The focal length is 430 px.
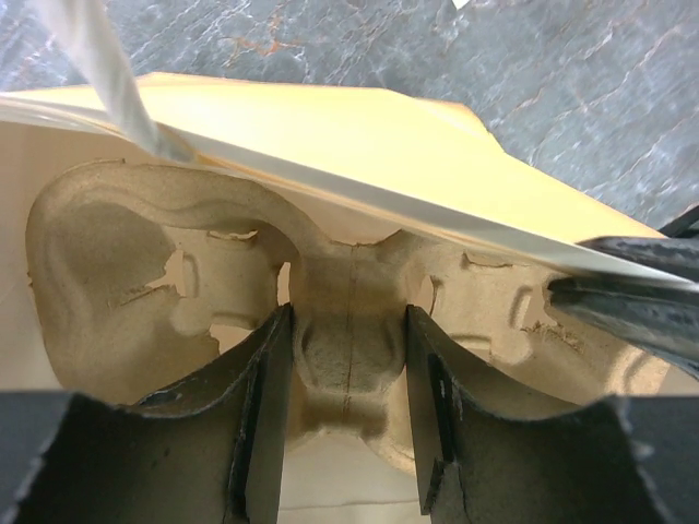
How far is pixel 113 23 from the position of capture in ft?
0.971

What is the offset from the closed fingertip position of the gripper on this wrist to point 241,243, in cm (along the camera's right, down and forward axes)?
(-3.9, -2.6, 0.5)

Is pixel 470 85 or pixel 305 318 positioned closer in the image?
pixel 305 318

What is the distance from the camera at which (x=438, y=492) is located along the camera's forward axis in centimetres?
9.6

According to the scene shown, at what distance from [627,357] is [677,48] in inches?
14.83

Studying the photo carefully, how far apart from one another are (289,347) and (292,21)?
0.910ft

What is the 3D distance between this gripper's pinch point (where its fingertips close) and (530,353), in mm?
68

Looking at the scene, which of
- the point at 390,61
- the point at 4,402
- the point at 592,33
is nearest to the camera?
the point at 4,402

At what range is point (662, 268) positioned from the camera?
0.067 metres

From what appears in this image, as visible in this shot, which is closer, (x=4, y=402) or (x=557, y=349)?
(x=4, y=402)

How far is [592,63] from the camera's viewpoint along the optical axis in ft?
1.195

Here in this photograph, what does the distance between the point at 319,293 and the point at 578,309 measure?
0.080 metres

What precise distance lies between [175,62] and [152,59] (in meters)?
0.016

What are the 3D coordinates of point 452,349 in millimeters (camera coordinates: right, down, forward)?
(23, 21, 104)

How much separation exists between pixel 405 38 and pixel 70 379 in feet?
1.042

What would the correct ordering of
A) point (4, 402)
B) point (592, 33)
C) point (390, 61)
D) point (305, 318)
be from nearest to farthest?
point (4, 402)
point (305, 318)
point (390, 61)
point (592, 33)

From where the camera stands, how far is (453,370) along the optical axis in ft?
0.297

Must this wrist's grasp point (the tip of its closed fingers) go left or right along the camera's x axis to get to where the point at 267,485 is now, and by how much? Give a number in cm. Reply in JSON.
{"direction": "left", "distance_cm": 2.0}

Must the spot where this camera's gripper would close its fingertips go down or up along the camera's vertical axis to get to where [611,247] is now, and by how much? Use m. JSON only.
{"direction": "up", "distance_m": 0.021}

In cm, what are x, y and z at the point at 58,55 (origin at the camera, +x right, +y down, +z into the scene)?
(-20.6, -14.5, 29.3)

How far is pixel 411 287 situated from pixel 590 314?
6.9 cm

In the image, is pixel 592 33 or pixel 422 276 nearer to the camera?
pixel 422 276

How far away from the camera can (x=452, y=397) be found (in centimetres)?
8.2

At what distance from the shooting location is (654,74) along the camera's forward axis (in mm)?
376

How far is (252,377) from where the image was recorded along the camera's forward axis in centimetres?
9.0

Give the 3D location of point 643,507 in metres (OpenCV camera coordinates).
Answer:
(0.023, 0.019, 0.034)

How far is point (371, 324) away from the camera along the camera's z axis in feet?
0.449
